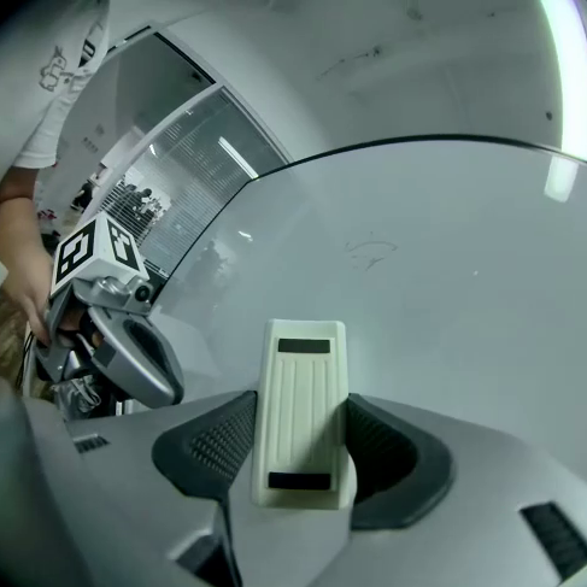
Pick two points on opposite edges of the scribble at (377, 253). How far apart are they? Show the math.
True size ≈ 4.4 cm
Edges: (348, 257), (394, 252)
Size in the image = √((394 − 348)² + (257 − 252)²) = 46 px
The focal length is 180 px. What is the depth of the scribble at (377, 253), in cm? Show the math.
Depth = focal length × true size / size in the image = 180 × 4.4 / 46 = 17.2 cm
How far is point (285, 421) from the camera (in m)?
0.102
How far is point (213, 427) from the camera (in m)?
0.067
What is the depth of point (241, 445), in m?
0.091
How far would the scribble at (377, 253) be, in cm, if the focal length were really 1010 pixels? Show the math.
Depth = focal length × true size / size in the image = 1010 × 4.4 / 46 = 96.6 cm
